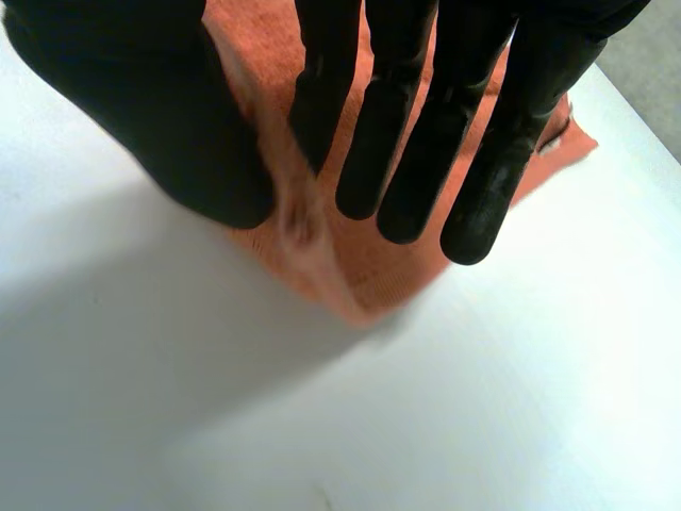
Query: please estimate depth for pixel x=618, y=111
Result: 0.528 m
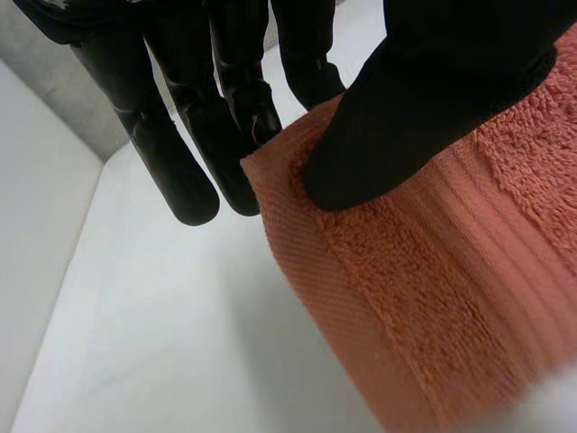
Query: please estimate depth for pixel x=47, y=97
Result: 0.600 m
